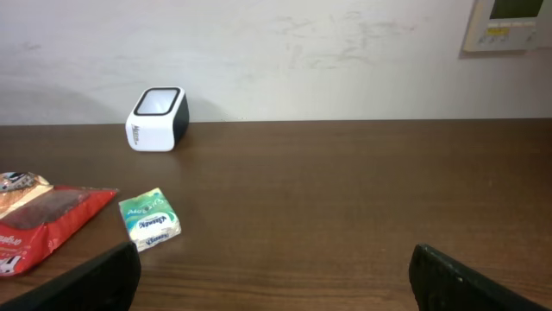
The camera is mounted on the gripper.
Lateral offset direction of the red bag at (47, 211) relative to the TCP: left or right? From the hand's current position, the red bag at (47, 211) is to the left.
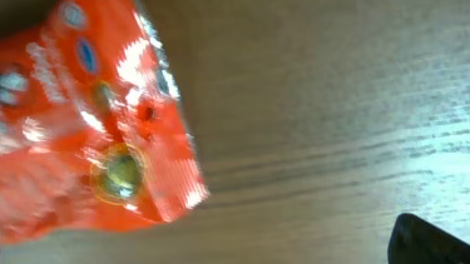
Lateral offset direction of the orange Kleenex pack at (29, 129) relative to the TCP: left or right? From the hand's current position, the orange Kleenex pack at (29, 129) is to the left.
